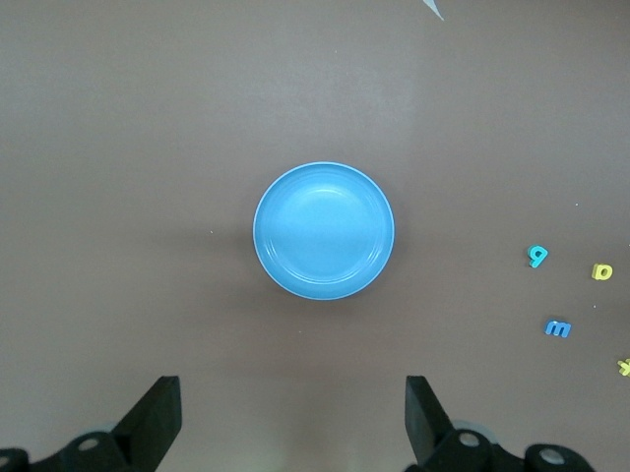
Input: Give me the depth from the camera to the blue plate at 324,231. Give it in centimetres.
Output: Roughly 55.4 cm from the viewpoint.
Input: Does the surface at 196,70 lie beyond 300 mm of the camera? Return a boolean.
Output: true
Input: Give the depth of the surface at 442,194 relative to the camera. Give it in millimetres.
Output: Estimated at 553 mm.
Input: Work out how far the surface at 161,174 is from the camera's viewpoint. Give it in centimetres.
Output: The surface at 161,174 sits about 53.8 cm away.
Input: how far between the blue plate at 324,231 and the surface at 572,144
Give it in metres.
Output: Roughly 0.377 m in a straight line.
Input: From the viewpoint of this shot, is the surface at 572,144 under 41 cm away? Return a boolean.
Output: false
